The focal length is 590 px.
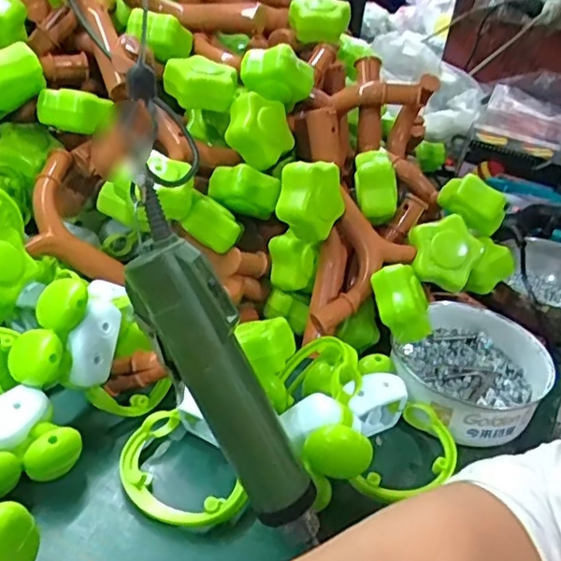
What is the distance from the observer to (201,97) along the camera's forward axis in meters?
0.528

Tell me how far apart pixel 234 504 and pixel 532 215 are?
475 millimetres

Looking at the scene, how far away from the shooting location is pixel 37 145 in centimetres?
58.1

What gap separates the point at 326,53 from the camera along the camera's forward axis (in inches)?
23.54

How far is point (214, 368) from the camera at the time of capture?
1.179 ft

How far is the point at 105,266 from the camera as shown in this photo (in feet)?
1.826

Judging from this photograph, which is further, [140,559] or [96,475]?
[96,475]

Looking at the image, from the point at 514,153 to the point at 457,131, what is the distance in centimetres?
12.5

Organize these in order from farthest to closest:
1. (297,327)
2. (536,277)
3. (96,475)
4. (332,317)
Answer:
1. (536,277)
2. (297,327)
3. (332,317)
4. (96,475)

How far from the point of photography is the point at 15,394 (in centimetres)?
42.5

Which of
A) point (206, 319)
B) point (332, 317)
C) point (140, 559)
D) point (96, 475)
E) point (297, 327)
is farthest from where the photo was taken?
point (297, 327)

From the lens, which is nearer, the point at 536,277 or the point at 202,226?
the point at 202,226

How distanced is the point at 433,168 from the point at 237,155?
43.8cm

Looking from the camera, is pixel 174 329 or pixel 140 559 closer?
pixel 174 329

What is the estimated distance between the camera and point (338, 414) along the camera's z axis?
1.437ft

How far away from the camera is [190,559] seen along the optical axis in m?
0.407

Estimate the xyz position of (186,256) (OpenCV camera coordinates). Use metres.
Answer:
(-0.053, -0.014, 0.338)

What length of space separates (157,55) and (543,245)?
18.11 inches

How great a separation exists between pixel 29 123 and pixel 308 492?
0.440m

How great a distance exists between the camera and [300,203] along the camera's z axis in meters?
0.493

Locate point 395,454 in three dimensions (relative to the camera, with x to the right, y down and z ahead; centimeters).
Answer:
(9.8, 14.8, 50.6)

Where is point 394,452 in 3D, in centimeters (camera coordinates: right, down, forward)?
(9.7, 14.7, 50.9)

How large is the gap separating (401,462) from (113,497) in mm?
233
